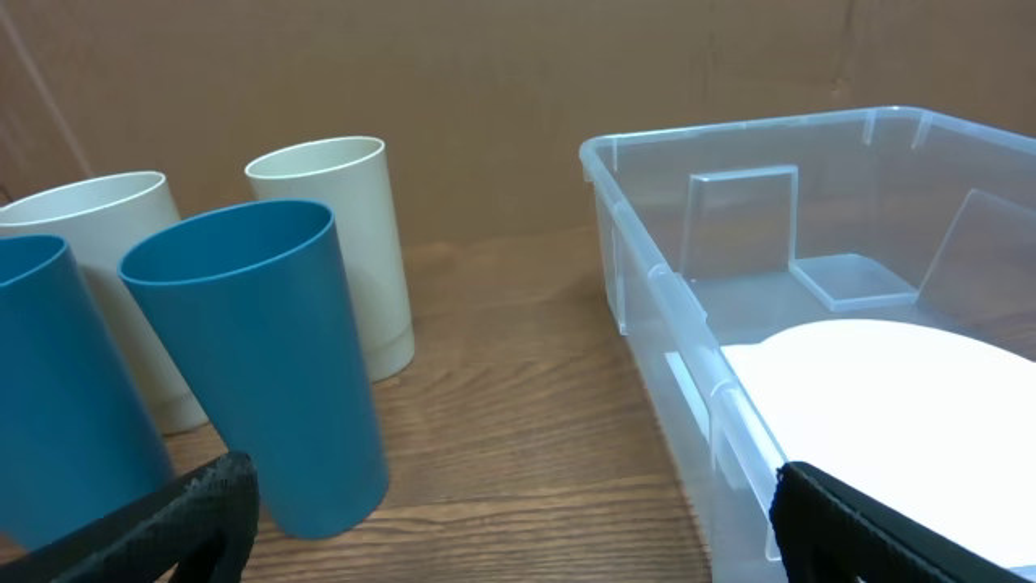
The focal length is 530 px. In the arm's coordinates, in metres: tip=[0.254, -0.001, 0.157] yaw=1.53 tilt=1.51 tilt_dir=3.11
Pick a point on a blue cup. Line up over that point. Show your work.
Blue cup: pixel (235, 276)
Where the gripper would land: below the picture
Offset right in the picture ≈ -0.111 m
Offset up in the picture ≈ 0.111 m
Picture right, in the arm's axes = (cos(yaw), sin(yaw)) = (cos(1.53), sin(1.53)) = (0.041, 0.999)
Picture up, in the arm's axes = (-sin(yaw), cos(yaw)) = (-0.999, 0.041)
Move = offset right × picture right + offset up × picture up = -0.111 × (0.041, 0.999) + 0.111 × (-0.999, 0.041) = (-0.115, -0.106) m
New position = tip + move = (0.254, -0.001) + (-0.115, -0.106) = (0.139, -0.107) m
Distance to move = √((-0.115)² + (-0.106)²) = 0.156 m
Lined up already (within 0.02 m)? 0.156 ≥ 0.02, so no
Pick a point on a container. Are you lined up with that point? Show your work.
Container: pixel (785, 224)
Where the gripper would land: below the picture
Offset right in the picture ≈ 0.218 m
Offset up in the picture ≈ 0.360 m
Picture right, in the arm's axes = (cos(yaw), sin(yaw)) = (cos(1.53), sin(1.53)) = (0.041, 0.999)
Picture up, in the arm's axes = (-sin(yaw), cos(yaw)) = (-0.999, 0.041)
Move = offset right × picture right + offset up × picture up = 0.218 × (0.041, 0.999) + 0.360 × (-0.999, 0.041) = (-0.351, 0.233) m
New position = tip + move = (0.254, -0.001) + (-0.351, 0.233) = (-0.097, 0.232) m
Distance to move = √((-0.351)² + 0.233²) = 0.421 m
Lined up (within 0.02 m)? 0.421 ≥ 0.02, so no
